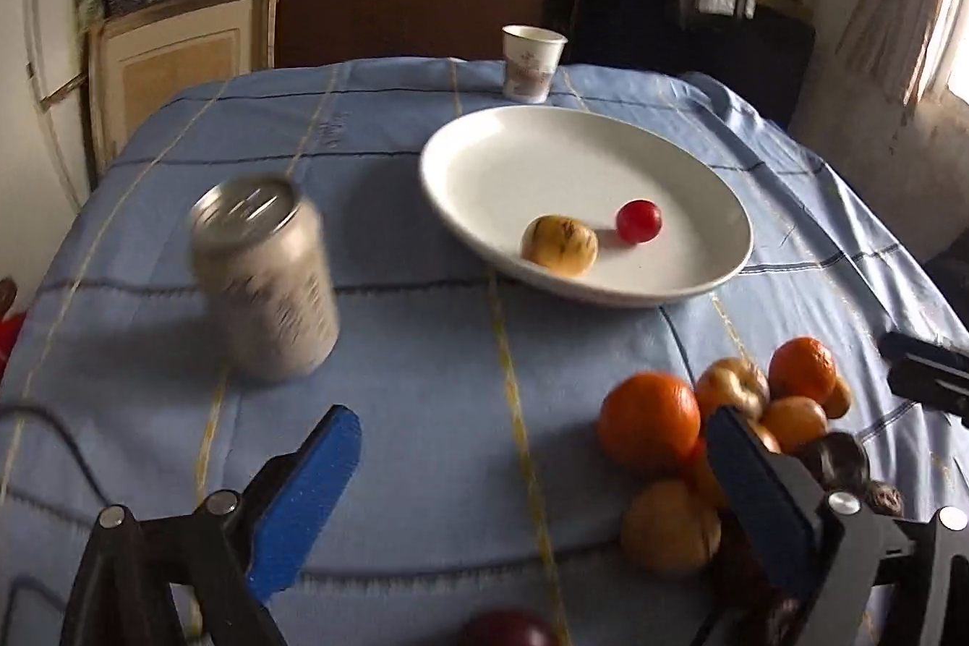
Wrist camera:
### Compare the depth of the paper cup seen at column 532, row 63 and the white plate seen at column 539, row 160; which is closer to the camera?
the white plate

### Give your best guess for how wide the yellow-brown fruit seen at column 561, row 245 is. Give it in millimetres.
43 mm

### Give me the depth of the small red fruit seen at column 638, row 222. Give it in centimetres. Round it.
30 cm

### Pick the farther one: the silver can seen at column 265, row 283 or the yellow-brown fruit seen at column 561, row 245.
the yellow-brown fruit

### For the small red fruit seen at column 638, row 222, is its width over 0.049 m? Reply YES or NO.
NO

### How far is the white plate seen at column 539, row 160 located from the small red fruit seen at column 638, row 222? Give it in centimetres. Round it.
13 cm

